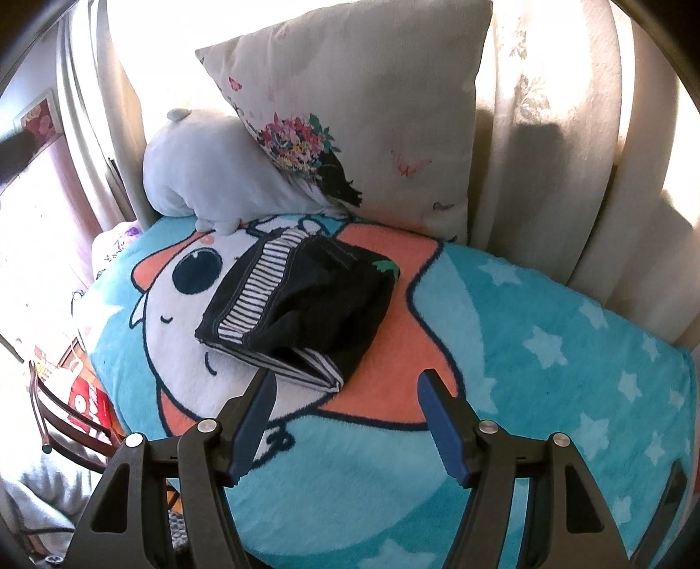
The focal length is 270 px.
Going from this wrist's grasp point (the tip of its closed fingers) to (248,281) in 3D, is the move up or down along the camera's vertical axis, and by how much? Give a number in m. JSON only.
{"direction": "up", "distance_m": 0.057}

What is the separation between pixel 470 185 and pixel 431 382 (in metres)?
0.276

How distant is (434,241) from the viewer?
0.336 metres

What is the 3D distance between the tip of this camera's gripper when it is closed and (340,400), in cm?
10.5

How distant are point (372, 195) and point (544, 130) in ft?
0.738

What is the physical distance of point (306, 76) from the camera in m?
0.185

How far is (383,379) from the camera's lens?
23.2 cm

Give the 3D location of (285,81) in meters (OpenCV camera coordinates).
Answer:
(-0.060, -0.219, 0.197)

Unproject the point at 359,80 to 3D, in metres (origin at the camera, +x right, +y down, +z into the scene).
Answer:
(0.012, -0.187, 0.171)

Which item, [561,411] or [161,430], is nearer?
[561,411]

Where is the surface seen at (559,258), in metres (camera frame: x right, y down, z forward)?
(0.292, -0.059, 0.278)

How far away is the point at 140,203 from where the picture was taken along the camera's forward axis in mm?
460

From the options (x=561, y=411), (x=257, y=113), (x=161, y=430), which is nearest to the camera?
(x=561, y=411)

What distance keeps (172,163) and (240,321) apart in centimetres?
34.3

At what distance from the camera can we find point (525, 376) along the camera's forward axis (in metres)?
0.213

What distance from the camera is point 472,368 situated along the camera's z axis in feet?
0.750

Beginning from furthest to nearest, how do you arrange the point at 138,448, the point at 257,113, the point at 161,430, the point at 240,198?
the point at 240,198, the point at 257,113, the point at 161,430, the point at 138,448

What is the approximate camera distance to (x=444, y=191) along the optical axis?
270 mm

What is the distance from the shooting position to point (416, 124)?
197 mm

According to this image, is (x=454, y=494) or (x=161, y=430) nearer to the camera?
(x=454, y=494)

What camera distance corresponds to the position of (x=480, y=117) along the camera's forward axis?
0.211 m

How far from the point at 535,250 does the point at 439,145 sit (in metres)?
0.205

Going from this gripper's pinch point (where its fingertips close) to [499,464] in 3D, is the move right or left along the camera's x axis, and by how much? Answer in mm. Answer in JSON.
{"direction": "right", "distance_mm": 41}

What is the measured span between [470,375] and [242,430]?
213 millimetres

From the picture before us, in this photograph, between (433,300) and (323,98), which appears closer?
(323,98)

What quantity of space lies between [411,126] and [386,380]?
0.232m

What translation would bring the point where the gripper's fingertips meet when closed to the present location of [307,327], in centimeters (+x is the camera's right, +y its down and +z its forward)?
(-3.2, -1.5, 8.7)
